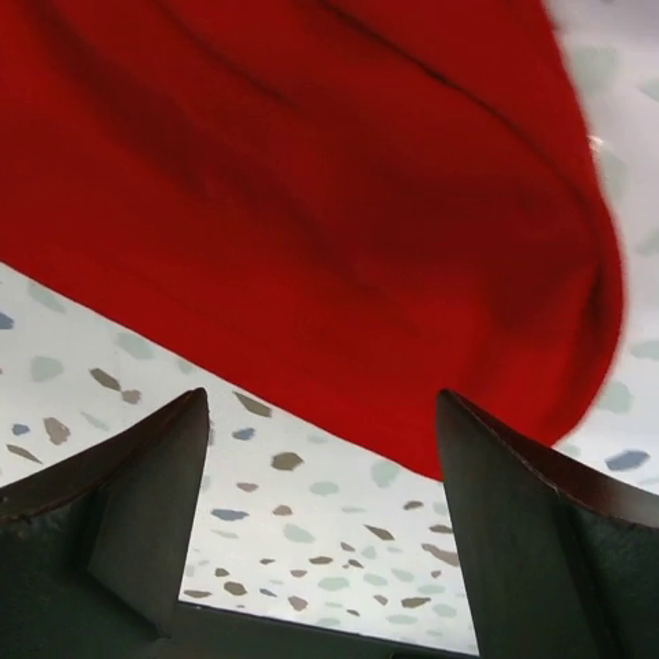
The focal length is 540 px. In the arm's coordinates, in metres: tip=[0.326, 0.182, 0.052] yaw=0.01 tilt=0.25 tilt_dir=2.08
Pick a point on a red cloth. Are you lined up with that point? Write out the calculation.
Red cloth: pixel (334, 199)
Spot straight below the gripper: (335, 317)
Offset right in the image ≈ 0.000 m
Offset up in the image ≈ 0.043 m
Image right, in the arm's axes = (cos(yaw), sin(yaw)) = (cos(0.01), sin(0.01)) = (1.000, 0.010)
Image up, in the arm's axes = (-sin(yaw), cos(yaw)) = (-0.010, 1.000)
Move = offset right · image right + offset up · image up = 0.000 · (1.000, 0.010) + 0.043 · (-0.010, 1.000) = (0.000, 0.043) m
Goal = tip + move = (0.326, 0.182) + (0.000, 0.043) = (0.326, 0.225) m
Length of the move = √(0.000² + 0.043²) = 0.043 m
Lined up (within 0.02 m)? 0.043 ≥ 0.02, so no
